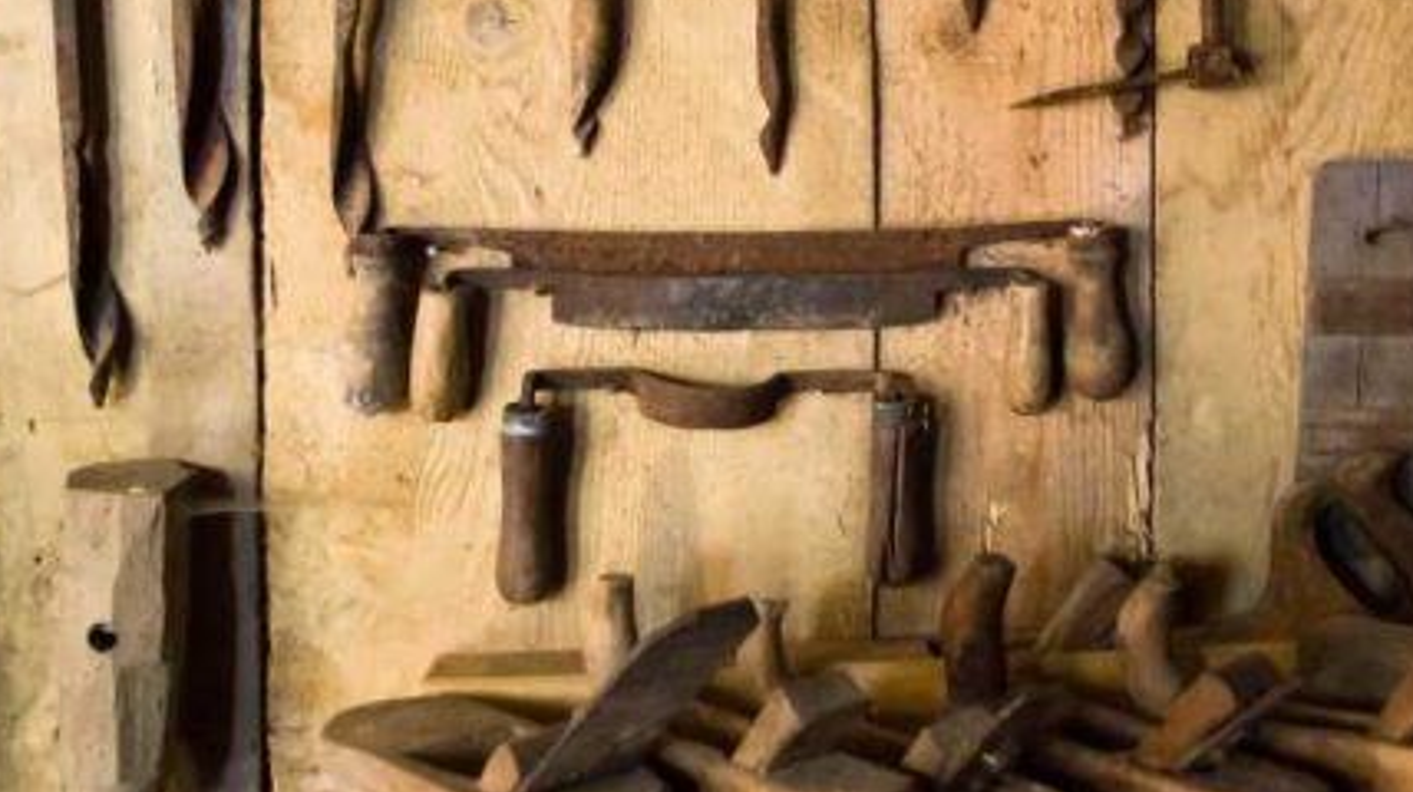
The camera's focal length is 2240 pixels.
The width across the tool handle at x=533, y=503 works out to 0.04 meters.
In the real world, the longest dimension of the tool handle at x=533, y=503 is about 0.11 meters.
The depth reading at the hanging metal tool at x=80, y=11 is 1.30 meters.
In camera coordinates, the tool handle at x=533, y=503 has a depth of 1.32 meters.
